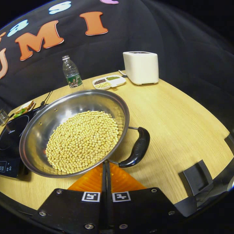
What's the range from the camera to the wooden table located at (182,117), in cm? 23.8 cm, roughly.
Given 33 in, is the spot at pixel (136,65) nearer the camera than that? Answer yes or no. yes
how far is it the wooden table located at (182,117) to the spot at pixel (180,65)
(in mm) Looks like 611 mm.
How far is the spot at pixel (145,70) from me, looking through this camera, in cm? Roughly 35.2 cm.
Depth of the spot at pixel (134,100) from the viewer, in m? The spot at pixel (134,100) sits about 0.330 m away.
